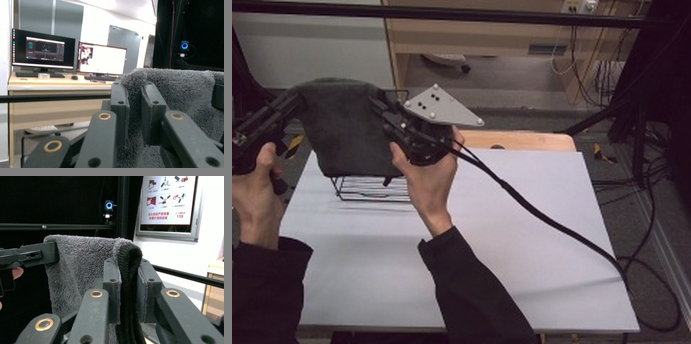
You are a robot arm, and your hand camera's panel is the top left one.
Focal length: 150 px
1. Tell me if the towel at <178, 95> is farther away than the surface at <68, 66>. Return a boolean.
false
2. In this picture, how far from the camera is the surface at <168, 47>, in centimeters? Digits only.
148.2
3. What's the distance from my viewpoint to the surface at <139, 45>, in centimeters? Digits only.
513.1
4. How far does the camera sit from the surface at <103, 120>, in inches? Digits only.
2.7
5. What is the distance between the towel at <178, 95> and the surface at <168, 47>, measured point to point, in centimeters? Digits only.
148.6
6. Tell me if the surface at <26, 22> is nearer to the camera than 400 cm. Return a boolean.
true
